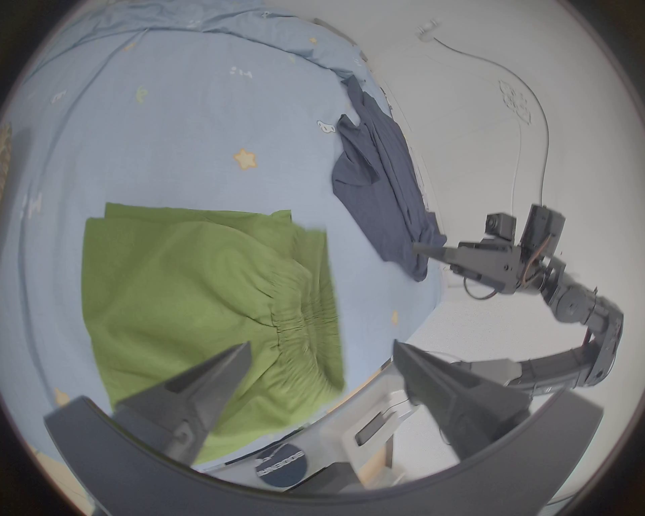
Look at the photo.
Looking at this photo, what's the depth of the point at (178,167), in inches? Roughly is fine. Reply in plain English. From the lens, the point at (178,167) is about 7 in away.
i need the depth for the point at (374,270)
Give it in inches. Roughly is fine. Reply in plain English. The image puts the point at (374,270) at a depth of 15 in.
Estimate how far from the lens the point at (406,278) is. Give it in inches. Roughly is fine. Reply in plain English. From the lens, the point at (406,278) is about 18 in away.
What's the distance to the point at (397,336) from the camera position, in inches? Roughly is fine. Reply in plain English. The point at (397,336) sits 16 in from the camera.
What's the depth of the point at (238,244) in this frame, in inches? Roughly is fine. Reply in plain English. The z-distance from the camera to the point at (238,244) is 7 in.
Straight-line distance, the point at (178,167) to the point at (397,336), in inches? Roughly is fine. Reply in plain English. Measured point to point, the point at (178,167) and the point at (397,336) are 21 in apart.
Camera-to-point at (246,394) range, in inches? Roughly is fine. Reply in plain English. The distance between the lens and the point at (246,394) is 7 in.
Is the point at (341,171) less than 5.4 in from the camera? No.
